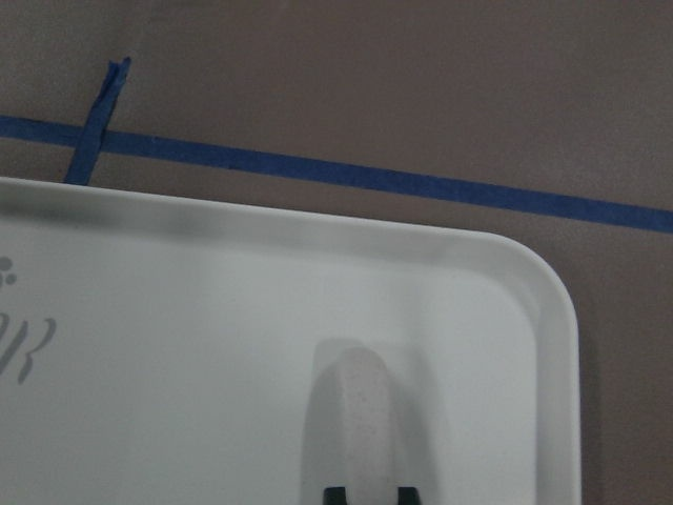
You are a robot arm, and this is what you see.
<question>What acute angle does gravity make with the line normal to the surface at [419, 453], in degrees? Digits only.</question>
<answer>1</answer>
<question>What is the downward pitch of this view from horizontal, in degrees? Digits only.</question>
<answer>71</answer>
